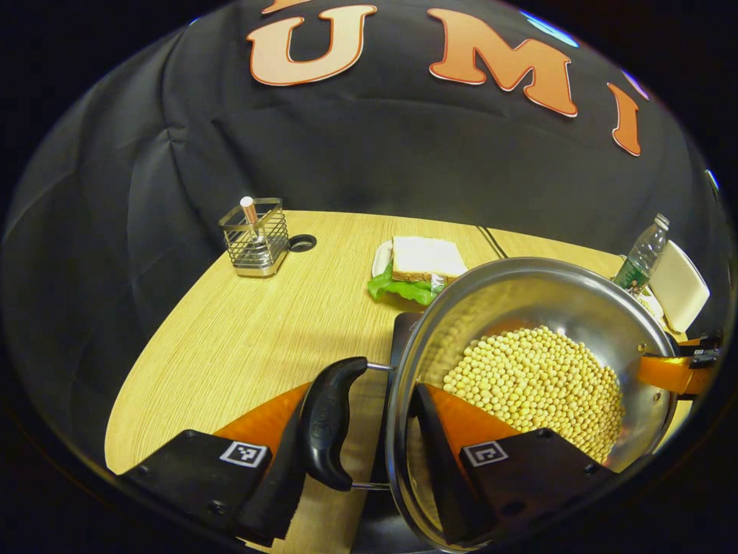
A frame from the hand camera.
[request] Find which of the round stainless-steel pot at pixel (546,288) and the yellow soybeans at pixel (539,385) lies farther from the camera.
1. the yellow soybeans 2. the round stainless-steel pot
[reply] 2
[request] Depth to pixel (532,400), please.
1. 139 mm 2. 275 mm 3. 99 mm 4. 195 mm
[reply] 1
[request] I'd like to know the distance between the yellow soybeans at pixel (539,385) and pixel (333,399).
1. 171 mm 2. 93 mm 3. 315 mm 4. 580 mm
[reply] 1
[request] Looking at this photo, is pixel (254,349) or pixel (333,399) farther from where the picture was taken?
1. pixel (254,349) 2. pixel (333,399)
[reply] 1
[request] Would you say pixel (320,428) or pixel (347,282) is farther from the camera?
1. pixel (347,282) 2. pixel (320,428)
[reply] 1
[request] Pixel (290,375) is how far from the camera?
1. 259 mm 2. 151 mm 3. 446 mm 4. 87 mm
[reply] 1
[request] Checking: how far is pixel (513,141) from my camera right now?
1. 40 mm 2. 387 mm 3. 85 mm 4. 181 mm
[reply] 2
